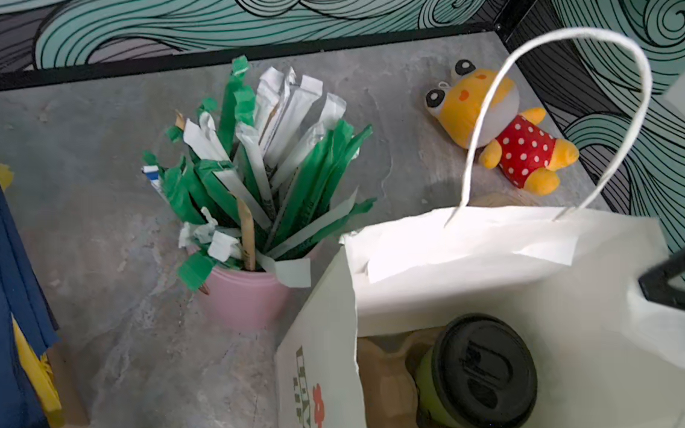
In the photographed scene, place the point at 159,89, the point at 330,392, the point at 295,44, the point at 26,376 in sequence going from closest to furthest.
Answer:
the point at 330,392, the point at 26,376, the point at 159,89, the point at 295,44

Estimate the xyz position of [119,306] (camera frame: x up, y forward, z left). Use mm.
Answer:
(-81, 386, 206)

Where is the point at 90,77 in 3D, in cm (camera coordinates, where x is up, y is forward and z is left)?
(15.0, 49.5, 29.6)

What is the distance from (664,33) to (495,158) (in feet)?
1.024

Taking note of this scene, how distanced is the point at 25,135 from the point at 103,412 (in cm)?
27.3

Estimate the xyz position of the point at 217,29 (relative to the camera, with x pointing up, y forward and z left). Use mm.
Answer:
(227, 547, 163)

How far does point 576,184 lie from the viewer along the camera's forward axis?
2.053 feet

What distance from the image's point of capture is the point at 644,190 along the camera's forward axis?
0.645 meters

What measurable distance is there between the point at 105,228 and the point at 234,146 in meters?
0.201

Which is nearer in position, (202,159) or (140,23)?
(202,159)

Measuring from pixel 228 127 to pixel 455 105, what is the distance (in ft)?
1.183

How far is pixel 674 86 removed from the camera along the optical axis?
19.7 cm

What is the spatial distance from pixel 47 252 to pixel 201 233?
0.255m

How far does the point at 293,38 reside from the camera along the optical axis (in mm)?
613

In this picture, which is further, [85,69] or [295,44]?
[295,44]

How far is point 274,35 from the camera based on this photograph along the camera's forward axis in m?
0.595

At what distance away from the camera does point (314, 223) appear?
293mm

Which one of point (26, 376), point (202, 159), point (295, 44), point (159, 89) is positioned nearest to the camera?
point (202, 159)

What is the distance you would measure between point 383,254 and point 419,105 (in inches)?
16.26

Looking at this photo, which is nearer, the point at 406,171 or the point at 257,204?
the point at 257,204

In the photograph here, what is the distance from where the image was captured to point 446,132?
0.596 metres

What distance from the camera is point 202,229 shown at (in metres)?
0.227

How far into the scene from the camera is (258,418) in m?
0.375
